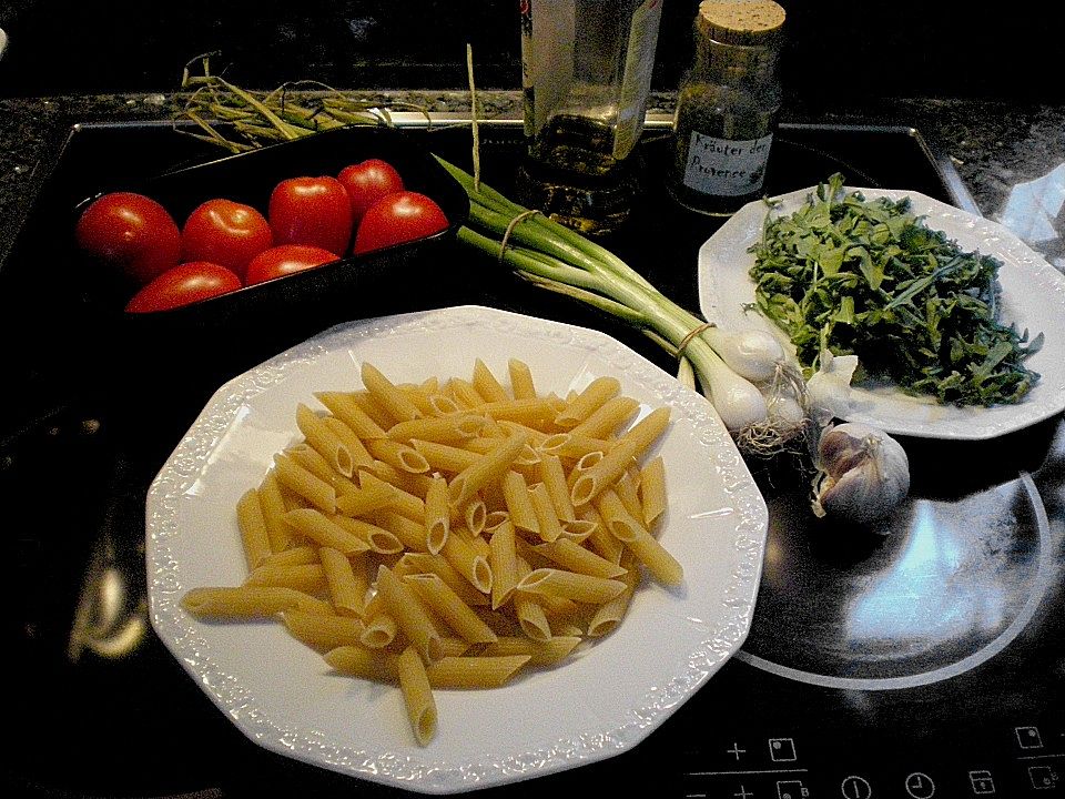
[request] Report the depth value at the garlic clove at (x=832, y=385).
[reply] Roughly 0.679 m.
[request] What's the camera depth reading for the red tomato at (x=183, y=286)?
[reply] Roughly 0.677 m.
[request] How far is the black rectangular dish at (x=293, y=289) from me, looking through this camera?
[reply] Roughly 0.679 m.
[request] Distance from the garlic clove at (x=832, y=385) to the black rectangular dish at (x=293, y=289)?
[reply] Roughly 0.282 m.
[request] Checking: how far is the spot at pixel (x=430, y=174) from my camera right now?
[reply] Roughly 0.764 m.
[request] Report the depth value at the spot at pixel (x=391, y=347).
[reply] Roughly 0.693 m.
[request] How far from the camera would you say the spot at pixel (x=582, y=600) is?
[reply] Roughly 0.584 m.
[request] How far is the spot at pixel (x=620, y=114) from where the picture was taken?
[reply] Roughly 0.780 m.
